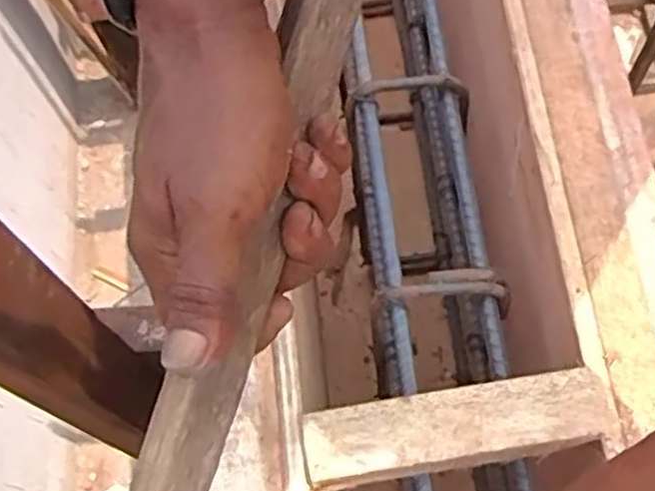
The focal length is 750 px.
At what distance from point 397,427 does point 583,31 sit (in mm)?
283

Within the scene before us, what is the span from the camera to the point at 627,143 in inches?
17.33

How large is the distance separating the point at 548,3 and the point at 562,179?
0.422ft

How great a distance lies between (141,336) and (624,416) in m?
0.481

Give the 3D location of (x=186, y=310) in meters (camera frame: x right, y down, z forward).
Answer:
(-0.048, 0.023, 0.261)

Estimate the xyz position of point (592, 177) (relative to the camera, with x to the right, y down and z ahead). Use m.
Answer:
(0.156, -0.040, 0.433)

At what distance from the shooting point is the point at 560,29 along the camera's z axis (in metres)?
0.481

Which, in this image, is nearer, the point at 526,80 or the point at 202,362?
the point at 202,362

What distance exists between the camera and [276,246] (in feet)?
0.967

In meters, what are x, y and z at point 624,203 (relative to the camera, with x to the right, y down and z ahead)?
(0.173, -0.025, 0.424)

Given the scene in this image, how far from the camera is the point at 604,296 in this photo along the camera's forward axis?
0.402 m

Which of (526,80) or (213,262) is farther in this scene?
(526,80)

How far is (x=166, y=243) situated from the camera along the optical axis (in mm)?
272

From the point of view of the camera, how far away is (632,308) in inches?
15.67

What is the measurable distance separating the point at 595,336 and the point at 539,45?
0.634 ft

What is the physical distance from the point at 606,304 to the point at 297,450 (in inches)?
7.34

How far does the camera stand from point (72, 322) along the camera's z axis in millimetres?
555

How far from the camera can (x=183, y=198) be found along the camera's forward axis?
0.838ft

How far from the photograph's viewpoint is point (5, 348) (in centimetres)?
48.0

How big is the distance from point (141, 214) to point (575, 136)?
0.922ft
